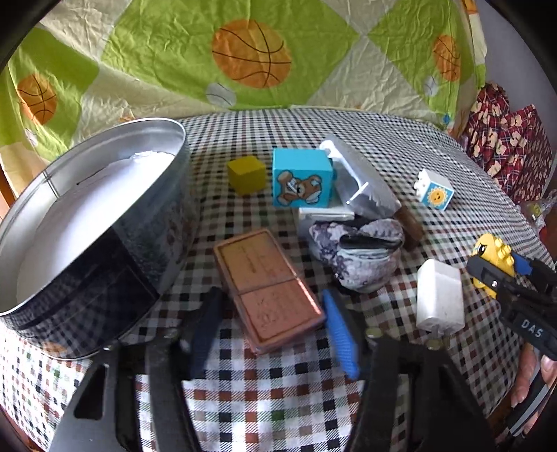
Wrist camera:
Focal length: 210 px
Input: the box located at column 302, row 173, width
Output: 1.5in.
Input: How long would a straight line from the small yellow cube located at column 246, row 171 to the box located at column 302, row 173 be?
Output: 2.8in.
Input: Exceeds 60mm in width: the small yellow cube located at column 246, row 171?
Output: No.
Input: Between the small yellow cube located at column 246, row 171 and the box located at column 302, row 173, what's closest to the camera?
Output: The box.
